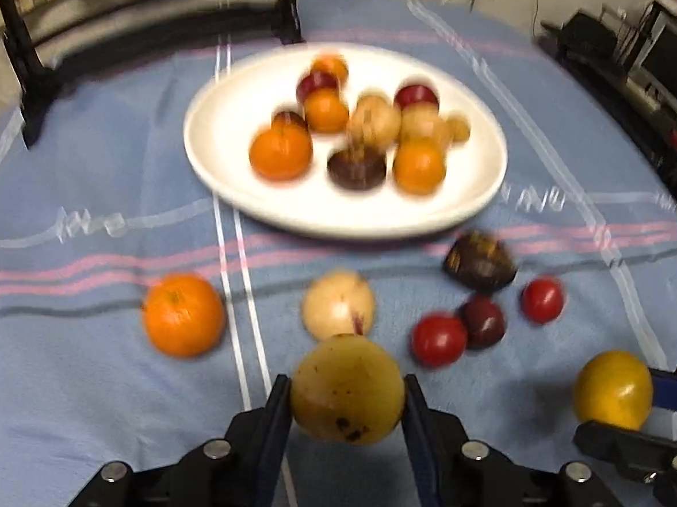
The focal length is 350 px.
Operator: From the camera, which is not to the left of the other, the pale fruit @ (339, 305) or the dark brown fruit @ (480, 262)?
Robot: The dark brown fruit
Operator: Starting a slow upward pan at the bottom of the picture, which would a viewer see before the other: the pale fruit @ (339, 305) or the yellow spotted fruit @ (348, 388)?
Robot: The yellow spotted fruit
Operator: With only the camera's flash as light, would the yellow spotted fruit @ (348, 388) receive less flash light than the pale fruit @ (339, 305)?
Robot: No
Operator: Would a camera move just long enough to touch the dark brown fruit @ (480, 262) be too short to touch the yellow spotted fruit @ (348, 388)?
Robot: No
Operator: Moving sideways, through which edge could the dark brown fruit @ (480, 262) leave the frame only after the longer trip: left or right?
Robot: Left
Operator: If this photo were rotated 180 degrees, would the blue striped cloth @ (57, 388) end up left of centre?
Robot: No
